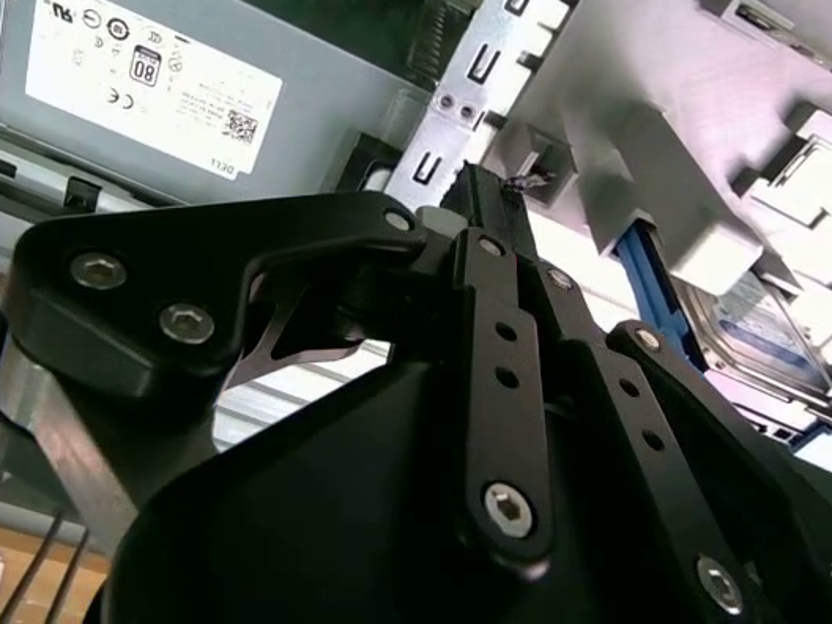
**Question:** Work out how long the white sticker at (109, 65) is.
**Answer:** approximately 3.0 in

**Question:** So how far away from us is the white sticker at (109, 65) in this picture?
**Answer:** approximately 7.8 in

